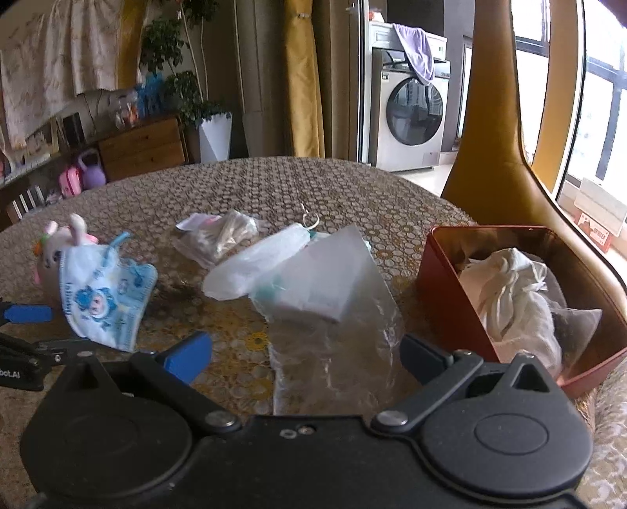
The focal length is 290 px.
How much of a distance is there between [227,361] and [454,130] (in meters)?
2.308

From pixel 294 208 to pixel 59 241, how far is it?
315mm

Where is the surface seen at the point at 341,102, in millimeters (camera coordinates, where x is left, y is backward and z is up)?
(-180, -1394, 888)

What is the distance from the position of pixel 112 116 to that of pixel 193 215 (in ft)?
5.588

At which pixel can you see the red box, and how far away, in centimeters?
(443, 281), 22.2 centimeters

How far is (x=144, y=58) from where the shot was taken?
1.169m

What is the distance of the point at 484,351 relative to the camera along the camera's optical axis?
157mm

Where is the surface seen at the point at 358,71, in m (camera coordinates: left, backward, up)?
(-0.254, -1.223, 0.995)

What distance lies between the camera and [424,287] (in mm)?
266

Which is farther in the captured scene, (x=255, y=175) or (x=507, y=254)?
(x=255, y=175)

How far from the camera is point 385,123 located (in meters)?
1.550

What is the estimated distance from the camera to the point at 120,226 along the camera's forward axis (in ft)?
1.333

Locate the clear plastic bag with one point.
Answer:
(333, 313)

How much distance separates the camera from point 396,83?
140.1 cm

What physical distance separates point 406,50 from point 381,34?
17.2 centimetres

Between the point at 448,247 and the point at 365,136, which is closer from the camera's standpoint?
the point at 448,247

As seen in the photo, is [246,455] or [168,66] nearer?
[246,455]

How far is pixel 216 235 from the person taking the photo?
0.332 meters

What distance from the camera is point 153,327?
250 millimetres
